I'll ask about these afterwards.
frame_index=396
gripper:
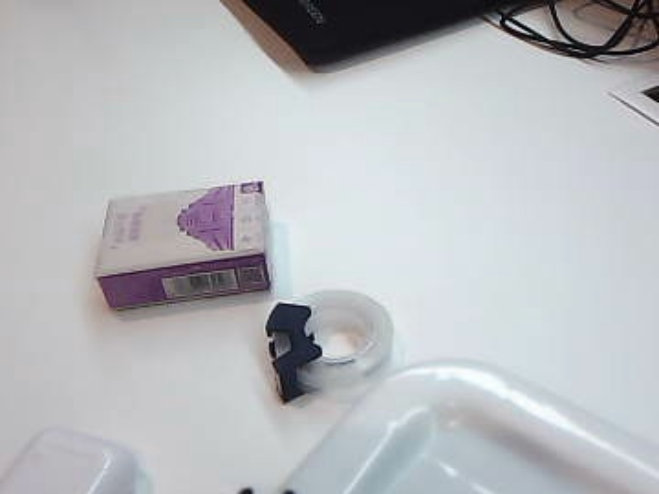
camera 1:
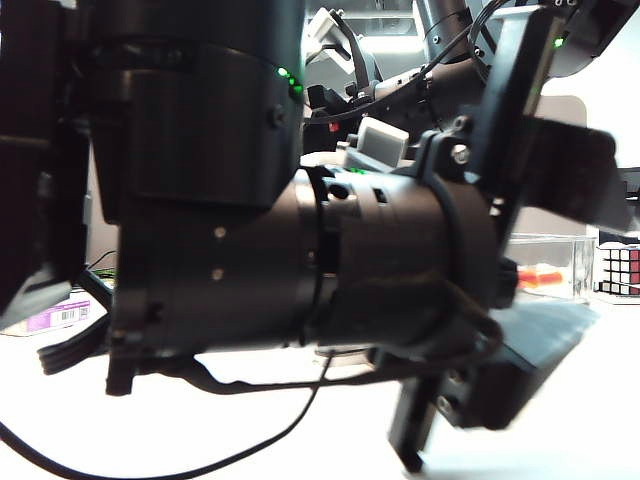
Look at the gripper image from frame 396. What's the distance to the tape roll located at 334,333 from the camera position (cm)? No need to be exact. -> 34 cm
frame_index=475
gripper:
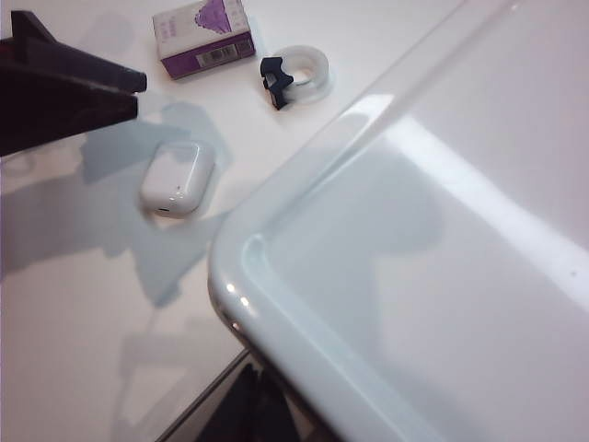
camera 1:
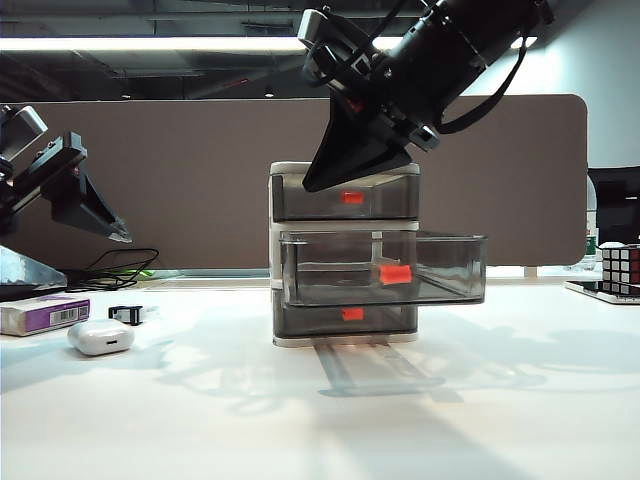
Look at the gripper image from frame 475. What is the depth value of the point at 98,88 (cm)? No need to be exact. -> 20 cm
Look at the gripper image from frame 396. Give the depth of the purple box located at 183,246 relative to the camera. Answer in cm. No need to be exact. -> 36 cm
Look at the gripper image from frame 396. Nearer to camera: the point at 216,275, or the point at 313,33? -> the point at 216,275
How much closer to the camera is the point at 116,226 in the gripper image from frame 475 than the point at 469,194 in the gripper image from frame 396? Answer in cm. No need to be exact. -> 12 cm
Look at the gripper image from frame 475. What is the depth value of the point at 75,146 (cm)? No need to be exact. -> 33 cm
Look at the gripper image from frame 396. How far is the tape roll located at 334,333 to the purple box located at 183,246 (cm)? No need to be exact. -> 8 cm
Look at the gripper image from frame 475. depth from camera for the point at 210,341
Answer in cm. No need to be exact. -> 24 cm
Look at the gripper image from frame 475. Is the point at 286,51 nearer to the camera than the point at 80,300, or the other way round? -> the point at 80,300
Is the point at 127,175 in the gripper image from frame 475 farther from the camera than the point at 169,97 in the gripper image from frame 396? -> no
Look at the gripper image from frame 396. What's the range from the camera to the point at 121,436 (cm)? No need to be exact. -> 33 cm
